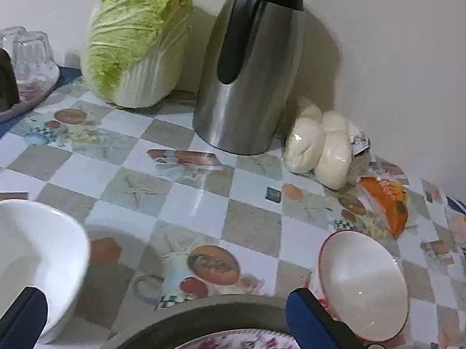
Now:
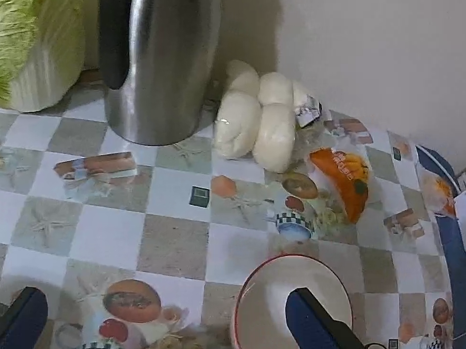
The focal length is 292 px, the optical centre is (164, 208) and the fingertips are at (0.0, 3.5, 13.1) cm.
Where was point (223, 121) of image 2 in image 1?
[296, 137]
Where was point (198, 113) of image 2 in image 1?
[271, 136]
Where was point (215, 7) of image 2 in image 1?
[299, 44]
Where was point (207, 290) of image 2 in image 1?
[280, 267]
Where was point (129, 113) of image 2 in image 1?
[218, 121]
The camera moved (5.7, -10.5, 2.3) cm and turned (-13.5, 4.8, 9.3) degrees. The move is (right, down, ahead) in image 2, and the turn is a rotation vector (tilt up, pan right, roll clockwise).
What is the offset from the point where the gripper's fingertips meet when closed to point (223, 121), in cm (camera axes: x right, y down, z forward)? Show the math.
Match in image 1: (296, 137)
Lens distortion: too large to triangulate
Depth: about 30.1 cm
Right of the camera: about 6.4 cm
Down from the camera: about -9.4 cm
From the fingertips = (right, down, depth) - fingertips = (6.4, -9.4, 30.1) - (0.0, 3.5, 13.1) = (6.4, -12.9, 17.0) cm
Between the fingers? no
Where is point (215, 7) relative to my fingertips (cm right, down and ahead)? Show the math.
Match in image 1: (299, 44)
Lens distortion: too large to triangulate
Depth: about 22.7 cm
Right of the camera: about 4.8 cm
Down from the camera: about -19.1 cm
From the fingertips = (right, down, depth) - fingertips = (4.8, -19.1, 22.7) - (0.0, 3.5, 13.1) = (4.8, -22.6, 9.6) cm
Between the fingers? no
